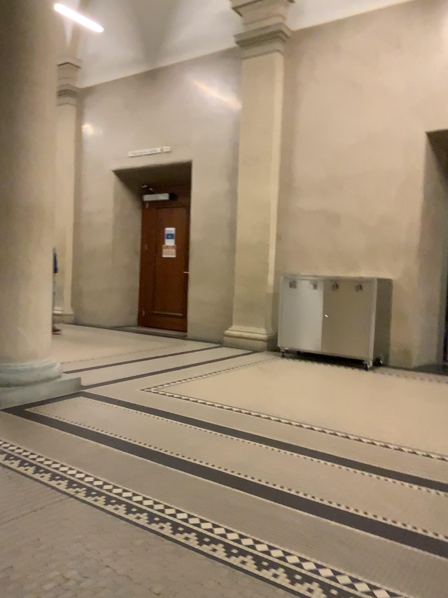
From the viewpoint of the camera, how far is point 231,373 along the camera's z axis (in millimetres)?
4770

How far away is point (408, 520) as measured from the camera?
80.4 inches

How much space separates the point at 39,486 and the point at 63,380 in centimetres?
176

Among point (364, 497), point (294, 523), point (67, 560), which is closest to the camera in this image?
point (67, 560)

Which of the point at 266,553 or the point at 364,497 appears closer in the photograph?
the point at 266,553

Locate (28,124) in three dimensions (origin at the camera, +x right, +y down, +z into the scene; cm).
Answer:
(-141, -122, 360)

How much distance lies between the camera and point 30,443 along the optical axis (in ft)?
8.91

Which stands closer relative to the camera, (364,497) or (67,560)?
(67,560)

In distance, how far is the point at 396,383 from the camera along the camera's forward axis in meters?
4.71

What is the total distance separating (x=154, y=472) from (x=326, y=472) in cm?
87

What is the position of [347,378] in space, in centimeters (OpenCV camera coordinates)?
(121, 84, 485)

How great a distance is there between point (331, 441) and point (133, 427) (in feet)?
4.00

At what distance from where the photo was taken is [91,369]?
15.2 ft

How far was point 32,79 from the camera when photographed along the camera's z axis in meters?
3.61

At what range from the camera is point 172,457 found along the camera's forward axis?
2.62m

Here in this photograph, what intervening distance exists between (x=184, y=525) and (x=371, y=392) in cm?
280

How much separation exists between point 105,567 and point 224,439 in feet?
4.56

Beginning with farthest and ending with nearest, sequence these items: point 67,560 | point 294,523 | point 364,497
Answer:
point 364,497
point 294,523
point 67,560

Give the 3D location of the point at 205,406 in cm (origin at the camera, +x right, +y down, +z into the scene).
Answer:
(-13, 83, 364)

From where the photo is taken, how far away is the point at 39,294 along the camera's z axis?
3.77 meters

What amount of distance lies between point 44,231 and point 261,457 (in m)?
2.31

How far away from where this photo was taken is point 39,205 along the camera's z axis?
12.2 feet
